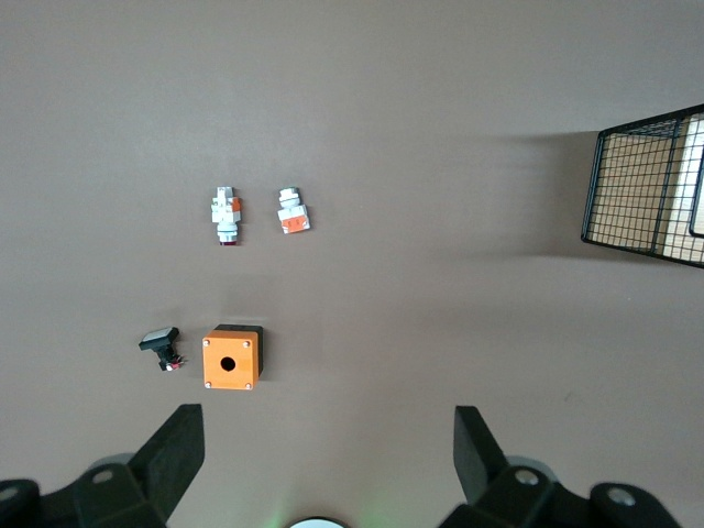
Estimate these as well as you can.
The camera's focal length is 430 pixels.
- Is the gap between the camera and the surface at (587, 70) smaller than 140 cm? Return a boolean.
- true
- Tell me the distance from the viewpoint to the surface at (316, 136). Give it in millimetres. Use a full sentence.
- The surface at (316, 136) has a depth from the camera of 610 mm.
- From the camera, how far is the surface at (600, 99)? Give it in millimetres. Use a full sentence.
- The surface at (600, 99) sits 590 mm from the camera.
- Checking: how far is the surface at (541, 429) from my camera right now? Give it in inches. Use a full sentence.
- The camera sees the surface at (541, 429) at a depth of 26.9 in.
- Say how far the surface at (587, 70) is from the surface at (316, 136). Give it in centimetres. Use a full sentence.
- Measured in 3D, the distance from the surface at (587, 70) to the surface at (316, 136) is 38.8 cm.
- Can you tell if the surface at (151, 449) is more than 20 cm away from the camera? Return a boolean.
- false
